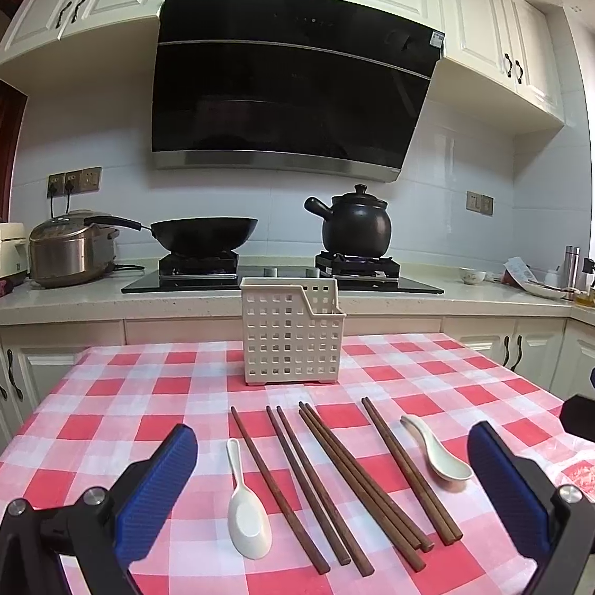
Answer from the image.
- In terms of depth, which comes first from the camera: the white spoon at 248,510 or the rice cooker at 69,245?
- the white spoon
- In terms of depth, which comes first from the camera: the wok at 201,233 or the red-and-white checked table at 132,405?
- the red-and-white checked table
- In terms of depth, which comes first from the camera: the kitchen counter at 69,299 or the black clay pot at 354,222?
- the kitchen counter
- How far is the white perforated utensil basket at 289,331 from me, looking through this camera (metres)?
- 0.450 m
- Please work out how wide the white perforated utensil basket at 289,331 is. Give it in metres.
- 0.142 m
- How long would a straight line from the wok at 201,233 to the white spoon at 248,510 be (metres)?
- 0.692 m
